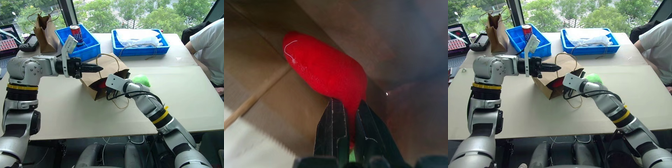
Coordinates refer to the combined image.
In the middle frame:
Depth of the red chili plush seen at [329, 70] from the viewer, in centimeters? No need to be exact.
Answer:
9 cm
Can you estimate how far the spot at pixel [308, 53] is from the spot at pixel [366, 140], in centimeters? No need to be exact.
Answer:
7 cm
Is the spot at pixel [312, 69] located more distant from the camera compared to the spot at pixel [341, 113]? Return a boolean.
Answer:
true
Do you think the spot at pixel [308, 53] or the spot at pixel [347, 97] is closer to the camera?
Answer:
the spot at pixel [347, 97]
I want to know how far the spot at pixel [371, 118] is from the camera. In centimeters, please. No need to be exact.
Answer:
7 cm
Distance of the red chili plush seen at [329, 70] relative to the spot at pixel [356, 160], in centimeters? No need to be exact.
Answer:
5 cm
